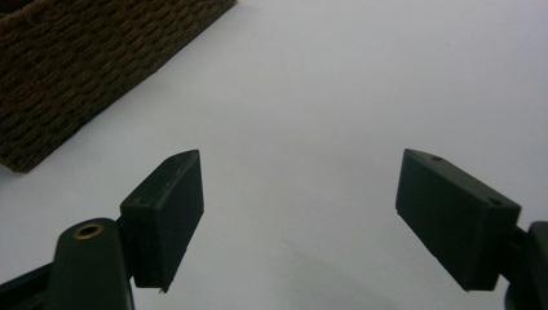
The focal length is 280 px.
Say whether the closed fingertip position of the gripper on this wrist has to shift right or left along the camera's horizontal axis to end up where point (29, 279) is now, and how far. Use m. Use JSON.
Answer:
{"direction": "left", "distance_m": 0.060}

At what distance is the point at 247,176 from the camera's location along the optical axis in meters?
0.23

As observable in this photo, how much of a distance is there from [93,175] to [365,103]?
268mm

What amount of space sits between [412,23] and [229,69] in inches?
8.29

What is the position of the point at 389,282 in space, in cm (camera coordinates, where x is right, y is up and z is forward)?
(6.7, -7.4, 16.1)

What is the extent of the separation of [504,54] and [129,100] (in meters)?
0.39

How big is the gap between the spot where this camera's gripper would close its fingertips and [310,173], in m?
0.11

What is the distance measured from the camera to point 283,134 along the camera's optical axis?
24.9 cm

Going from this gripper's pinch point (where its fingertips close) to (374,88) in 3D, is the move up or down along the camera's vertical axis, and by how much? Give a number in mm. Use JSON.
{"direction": "up", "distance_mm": 67}

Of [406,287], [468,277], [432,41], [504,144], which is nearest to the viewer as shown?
[468,277]

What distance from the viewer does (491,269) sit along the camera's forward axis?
0.230ft

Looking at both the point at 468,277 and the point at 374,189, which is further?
the point at 374,189

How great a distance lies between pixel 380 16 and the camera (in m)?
0.33

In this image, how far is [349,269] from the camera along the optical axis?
17.0 centimetres

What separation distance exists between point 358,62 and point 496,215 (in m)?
0.25

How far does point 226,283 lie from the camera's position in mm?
182

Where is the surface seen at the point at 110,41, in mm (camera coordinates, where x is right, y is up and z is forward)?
(-187, 129, 320)

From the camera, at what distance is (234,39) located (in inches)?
14.66

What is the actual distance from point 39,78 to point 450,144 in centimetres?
38.1

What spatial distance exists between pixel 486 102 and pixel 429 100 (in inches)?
1.58

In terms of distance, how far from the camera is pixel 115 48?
1.073ft

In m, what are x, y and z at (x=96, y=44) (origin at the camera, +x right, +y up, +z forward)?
(-0.197, 0.123, 0.310)

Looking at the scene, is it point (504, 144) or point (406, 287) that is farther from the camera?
point (504, 144)

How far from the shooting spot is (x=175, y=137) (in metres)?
0.28

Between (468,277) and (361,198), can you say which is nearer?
(468,277)

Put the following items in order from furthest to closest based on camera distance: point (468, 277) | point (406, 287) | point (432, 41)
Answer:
point (432, 41)
point (406, 287)
point (468, 277)

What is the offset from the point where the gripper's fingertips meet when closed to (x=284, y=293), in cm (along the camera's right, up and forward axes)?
(-0.2, -7.8, 5.8)
